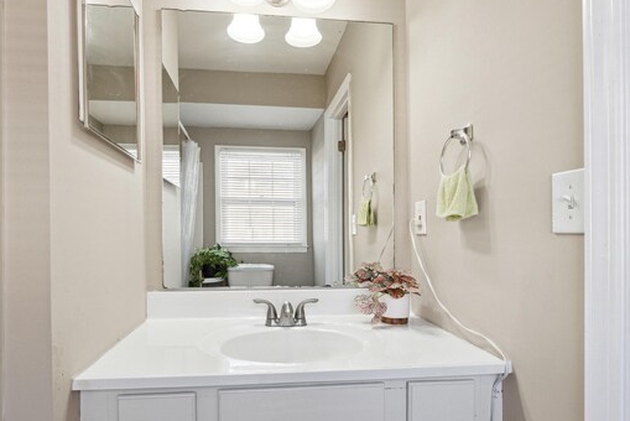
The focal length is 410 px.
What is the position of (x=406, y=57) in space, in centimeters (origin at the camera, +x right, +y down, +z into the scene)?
(35, -59, 162)

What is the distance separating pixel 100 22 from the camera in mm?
1017

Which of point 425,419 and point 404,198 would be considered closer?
point 425,419

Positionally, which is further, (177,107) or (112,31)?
(177,107)

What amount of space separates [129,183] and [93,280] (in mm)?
373

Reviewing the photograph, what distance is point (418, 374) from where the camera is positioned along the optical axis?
3.23 feet

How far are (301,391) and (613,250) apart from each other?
2.19 feet

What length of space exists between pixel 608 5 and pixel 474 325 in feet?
2.62

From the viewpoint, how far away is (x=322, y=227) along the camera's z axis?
1594mm

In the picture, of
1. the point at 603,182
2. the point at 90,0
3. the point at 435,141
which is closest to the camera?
the point at 603,182

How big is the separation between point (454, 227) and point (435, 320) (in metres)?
0.34

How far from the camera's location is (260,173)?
155 cm

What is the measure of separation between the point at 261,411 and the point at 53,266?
535 millimetres

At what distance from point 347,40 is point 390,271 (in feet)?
2.90

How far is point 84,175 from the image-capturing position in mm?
931

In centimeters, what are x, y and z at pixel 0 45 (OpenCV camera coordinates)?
(-59, -31, 74)

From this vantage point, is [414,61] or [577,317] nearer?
[577,317]

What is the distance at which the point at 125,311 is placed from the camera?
4.00ft

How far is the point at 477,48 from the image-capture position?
3.73 ft

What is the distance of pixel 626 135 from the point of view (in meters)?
0.73

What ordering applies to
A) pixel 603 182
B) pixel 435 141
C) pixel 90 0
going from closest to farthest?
pixel 603 182 → pixel 90 0 → pixel 435 141

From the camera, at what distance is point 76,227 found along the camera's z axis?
88 cm

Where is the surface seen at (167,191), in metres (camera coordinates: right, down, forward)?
(-0.53, -0.07, 1.47)
